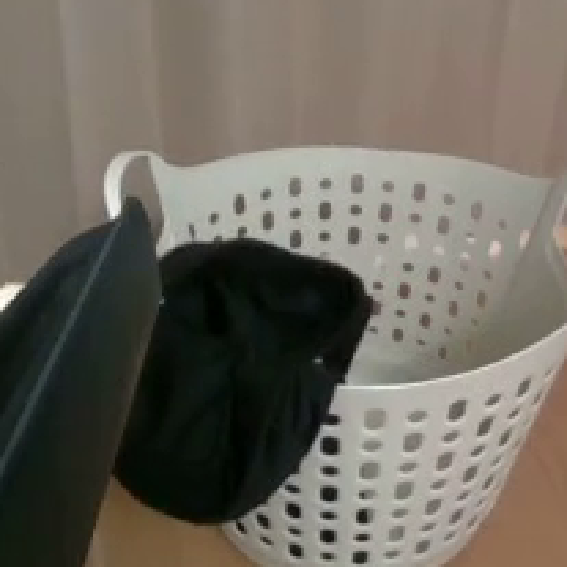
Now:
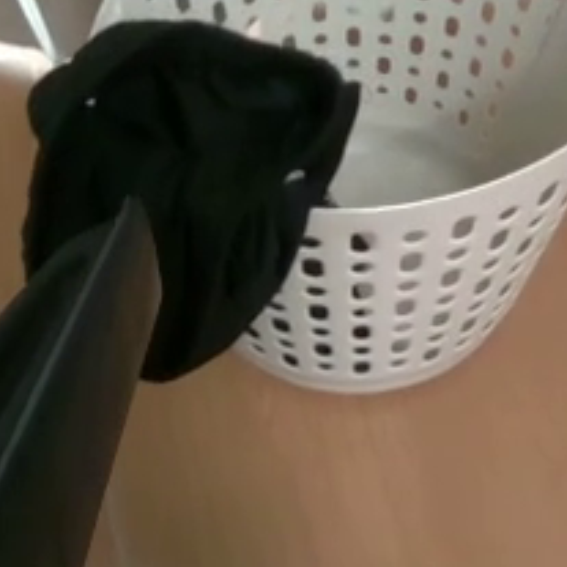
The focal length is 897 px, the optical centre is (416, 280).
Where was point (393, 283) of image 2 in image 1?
[395, 463]
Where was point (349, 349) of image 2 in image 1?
[351, 535]
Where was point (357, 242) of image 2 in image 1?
[370, 419]
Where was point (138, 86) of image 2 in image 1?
[200, 290]
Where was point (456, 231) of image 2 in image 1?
[450, 414]
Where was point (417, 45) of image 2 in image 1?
[404, 290]
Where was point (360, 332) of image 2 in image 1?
[362, 517]
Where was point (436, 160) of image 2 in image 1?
hidden
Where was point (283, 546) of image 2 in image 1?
out of view
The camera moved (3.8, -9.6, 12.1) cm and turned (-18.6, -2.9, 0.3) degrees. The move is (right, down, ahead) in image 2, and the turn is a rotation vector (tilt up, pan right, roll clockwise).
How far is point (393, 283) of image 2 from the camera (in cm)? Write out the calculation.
Match in image 1: (395, 463)
Lens distortion: small
Corrected for the turn = (395, 463) rotated by (18.6, 2.9, -0.3) degrees = (441, 169)
Shift in y = 169 - 283 = -114 px
Pixels from centre = 169 - 280 = -111 px
Depth = (focal length * move down - pixels from centre * move ahead) / shift = (897 * (-9.6) - (-111) * 12.1) / (-114) = (-8611.2 - (-1343.1)) / (-114) = -7268.1 / (-114) = 63.8 cm
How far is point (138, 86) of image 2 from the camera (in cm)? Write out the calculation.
Match in image 1: (200, 290)
Lens distortion: small
Corrected for the turn = (200, 290) rotated by (18.6, 2.9, -0.3) degrees = (238, -8)
Shift in x = 238 - 138 = 100 px
Pixels from centre = 238 - 416 = -178 px
Depth = (focal length * move right - pixels from centre * move ahead) / shift = (897 * 3.8 - (-178) * 12.1) / 100 = (3408.6 - (-2153.8)) / 100 = 5562.4 / 100 = 55.6 cm
